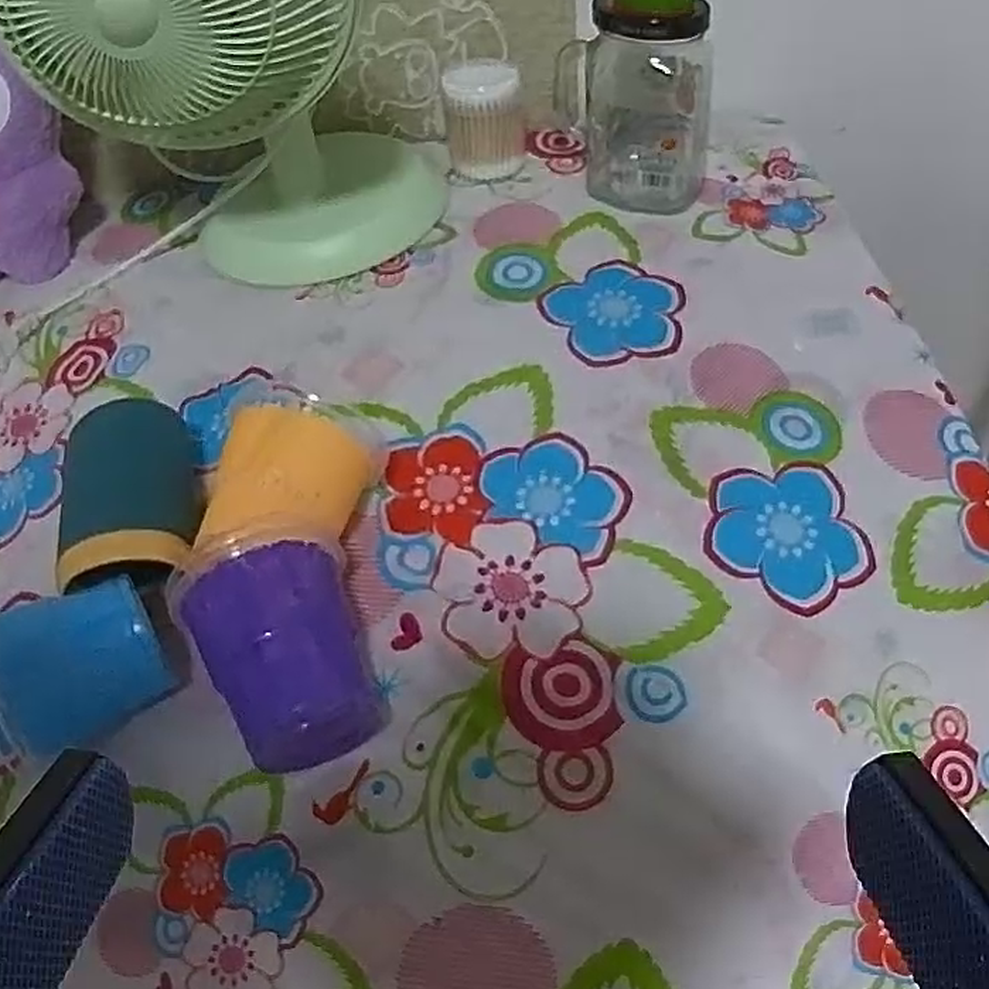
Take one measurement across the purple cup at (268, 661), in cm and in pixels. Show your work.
True span ≈ 5.8 cm
Edge pixels: (215, 686), (354, 621)
Span in the image = √((354 − 215)² + (686 − 621)²) = 153 px
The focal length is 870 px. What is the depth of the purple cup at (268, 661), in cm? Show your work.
Distance = focal length × true span / span in the image = 870 × 5.8 / 153 = 33.0 cm
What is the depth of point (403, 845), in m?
0.318
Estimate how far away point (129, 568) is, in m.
0.386
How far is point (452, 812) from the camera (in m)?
0.324
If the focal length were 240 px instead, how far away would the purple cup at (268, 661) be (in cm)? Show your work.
Distance = focal length × true span / span in the image = 240 × 5.8 / 153 = 9.1 cm
